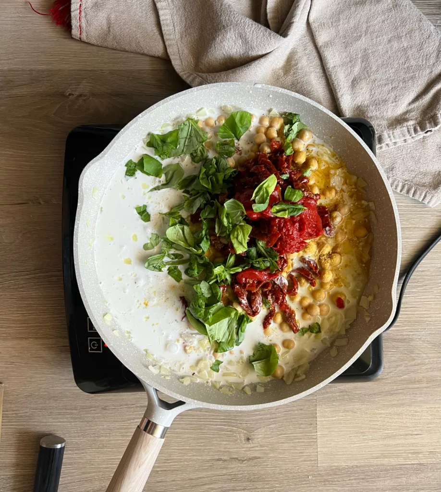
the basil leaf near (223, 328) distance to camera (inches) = 26
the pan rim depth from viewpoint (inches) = 25
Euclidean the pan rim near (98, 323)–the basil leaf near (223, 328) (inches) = 5
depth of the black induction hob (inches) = 27
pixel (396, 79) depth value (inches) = 28
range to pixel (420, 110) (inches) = 28
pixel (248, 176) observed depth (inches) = 26
